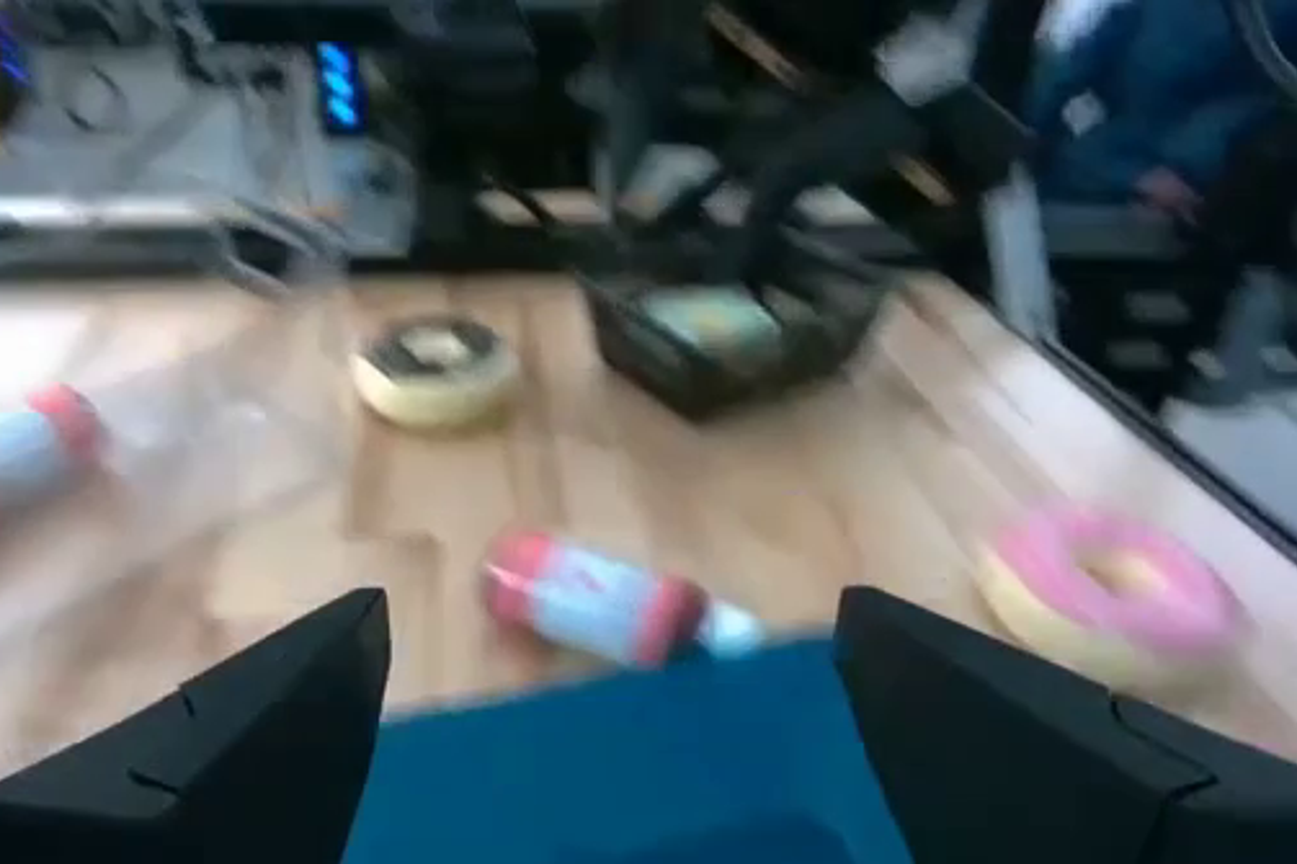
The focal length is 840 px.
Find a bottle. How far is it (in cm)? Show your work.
Location: (617, 609)
Endpoints: (485, 567), (696, 636)
Size in the image = √((696 - 485)² + (636 - 567)²) = 222 px
Real size ≈ 7.7 cm
Depth = focal length × real size / size in the image = 840 × 7.7 / 222 = 29.1 cm
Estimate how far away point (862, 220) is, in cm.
65.0
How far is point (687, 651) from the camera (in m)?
0.276
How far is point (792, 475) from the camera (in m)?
0.399
